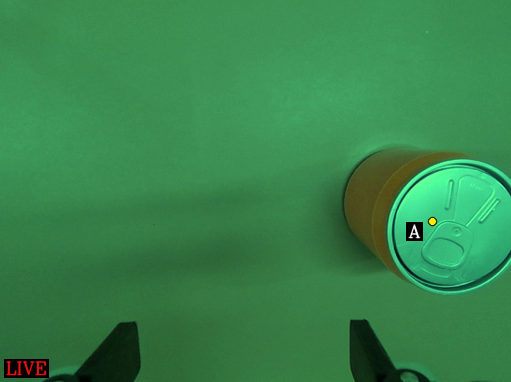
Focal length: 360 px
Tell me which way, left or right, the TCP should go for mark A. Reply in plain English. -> Mark A? right.
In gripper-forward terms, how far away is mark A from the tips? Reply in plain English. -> About 0.255 meters along the axis.
